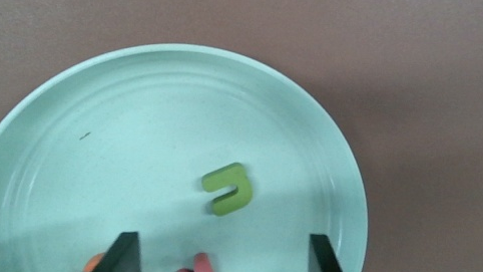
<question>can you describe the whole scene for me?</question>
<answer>a pale green plate sits on a plain brown surface, seen from above. a small green curved piece lies on it, and some orange and reddish objects are partly in view at the bottom. two dark gripper tips poke in from the bottom edge.</answer>
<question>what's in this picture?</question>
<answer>a pale green plate on a brown surface with a small green u-shaped piece on it, plus some orange and red bits at the bottom edge between two dark gripper fingers.</answer>
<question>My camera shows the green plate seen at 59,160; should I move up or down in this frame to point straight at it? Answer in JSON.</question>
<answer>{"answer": "up"}</answer>
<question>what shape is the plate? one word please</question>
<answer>round</answer>
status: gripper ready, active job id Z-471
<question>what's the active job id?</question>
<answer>it's Z-471</answer>
